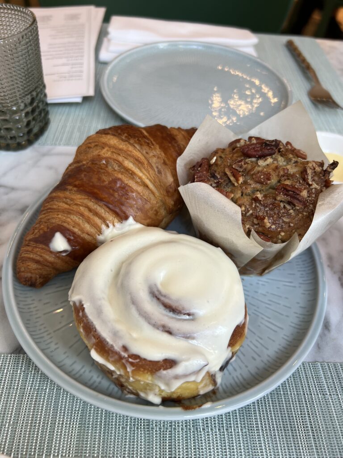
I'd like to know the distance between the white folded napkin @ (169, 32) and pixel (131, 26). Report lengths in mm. That's roughly 51 mm.
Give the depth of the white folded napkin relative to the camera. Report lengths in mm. 702 mm.
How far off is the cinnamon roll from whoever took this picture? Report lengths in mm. The cinnamon roll sits about 345 mm away.
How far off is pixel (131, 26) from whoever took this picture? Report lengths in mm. 682 mm.
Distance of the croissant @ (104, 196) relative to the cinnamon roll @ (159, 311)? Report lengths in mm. Around 105 mm.
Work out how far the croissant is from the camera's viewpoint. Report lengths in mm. Approximately 408 mm.
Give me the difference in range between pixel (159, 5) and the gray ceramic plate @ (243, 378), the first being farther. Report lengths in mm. The gap is 583 mm.
